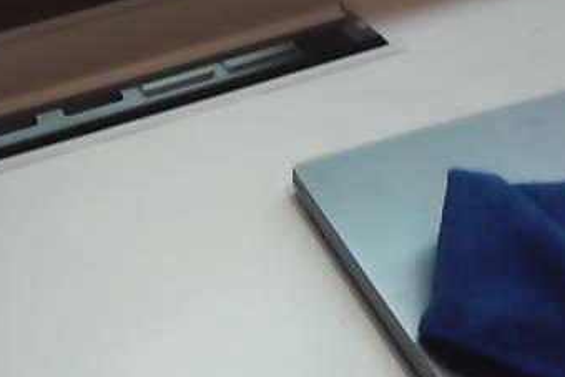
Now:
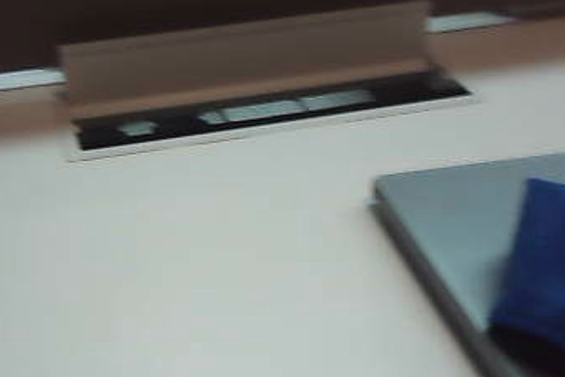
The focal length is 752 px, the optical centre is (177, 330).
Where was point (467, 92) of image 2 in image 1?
[385, 41]
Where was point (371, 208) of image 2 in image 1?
[294, 198]
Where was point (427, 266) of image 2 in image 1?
[355, 266]
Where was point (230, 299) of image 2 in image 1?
[158, 326]
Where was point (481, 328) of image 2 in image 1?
[414, 336]
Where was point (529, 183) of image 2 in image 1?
[449, 175]
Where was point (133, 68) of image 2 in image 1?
[30, 58]
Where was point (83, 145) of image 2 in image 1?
out of view
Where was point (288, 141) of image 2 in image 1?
[203, 125]
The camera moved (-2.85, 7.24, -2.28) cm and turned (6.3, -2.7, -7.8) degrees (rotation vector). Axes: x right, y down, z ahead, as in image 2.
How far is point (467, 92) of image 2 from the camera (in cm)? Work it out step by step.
Same point in image 1: (385, 41)
Lens distortion: small
Without the rotation = (385, 41) rotated by (-6.3, 2.7, 7.8) degrees = (447, 161)
Shift in y = 161 − 92 = 69 px
Pixels from centre = 161 − 330 = -169 px
Depth = (focal length × move down − pixels from centre × move ahead) / shift = (752 × 7.24 − (-169) × (-2.28)) / 69 = (5444.48 − 385.32) / 69 = 5059.16 / 69 = 73.3 cm
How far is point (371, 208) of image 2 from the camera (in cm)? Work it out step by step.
Same point in image 1: (294, 198)
Lens distortion: small
Without the rotation = (294, 198) rotated by (-6.3, 2.7, 7.8) degrees = (340, 300)
Shift in y = 300 − 208 = 92 px
Pixels from centre = 300 − 330 = -30 px
Depth = (focal length × move down − pixels from centre × move ahead) / shift = (752 × 7.24 − (-30) × (-2.28)) / 92 = (5444.48 − 68.4) / 92 = 5376.08 / 92 = 58.4 cm
